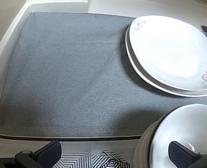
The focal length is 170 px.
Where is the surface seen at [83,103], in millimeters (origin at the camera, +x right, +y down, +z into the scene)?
(-34, 33, 275)

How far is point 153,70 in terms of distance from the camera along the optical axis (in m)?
0.280

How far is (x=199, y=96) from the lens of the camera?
0.884ft

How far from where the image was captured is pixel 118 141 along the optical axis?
0.807ft

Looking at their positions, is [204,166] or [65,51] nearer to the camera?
[204,166]

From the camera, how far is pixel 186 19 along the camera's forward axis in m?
0.466

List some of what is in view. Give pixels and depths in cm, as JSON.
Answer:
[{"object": "patterned sheet", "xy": [94, 167], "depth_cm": 22.2}, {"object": "grey mat", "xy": [67, 78], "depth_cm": 29.8}]

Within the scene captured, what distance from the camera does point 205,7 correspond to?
1.516 ft

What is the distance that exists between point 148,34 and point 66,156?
11.74 inches

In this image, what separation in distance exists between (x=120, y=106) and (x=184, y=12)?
0.433m

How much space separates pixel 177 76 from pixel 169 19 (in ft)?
0.516

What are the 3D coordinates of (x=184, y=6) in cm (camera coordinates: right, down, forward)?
(26.7, -27.8, 47.5)

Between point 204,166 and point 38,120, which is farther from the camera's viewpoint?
point 38,120

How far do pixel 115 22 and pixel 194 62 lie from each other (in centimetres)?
20.9

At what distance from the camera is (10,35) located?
11.36 inches

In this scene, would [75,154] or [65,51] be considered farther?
[65,51]

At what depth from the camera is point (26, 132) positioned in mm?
237

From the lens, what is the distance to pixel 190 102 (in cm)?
28.9
